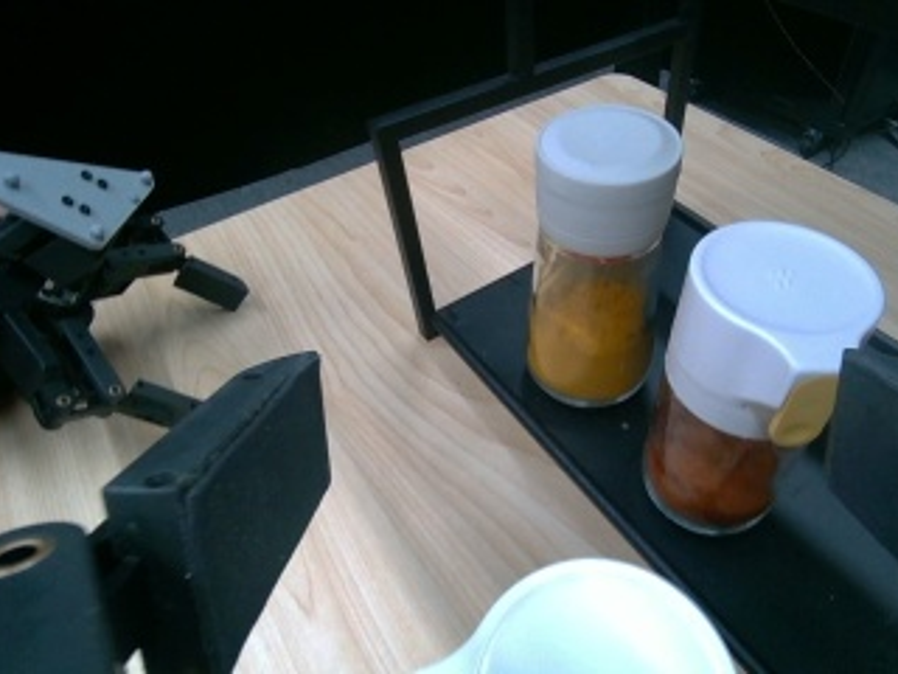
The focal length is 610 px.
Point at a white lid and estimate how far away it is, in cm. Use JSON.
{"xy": [781, 296], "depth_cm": 18.7}
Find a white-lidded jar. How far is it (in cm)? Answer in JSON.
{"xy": [607, 147], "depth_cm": 23.2}
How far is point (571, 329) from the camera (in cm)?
27.9
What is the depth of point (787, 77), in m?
1.58
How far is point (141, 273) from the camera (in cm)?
35.8
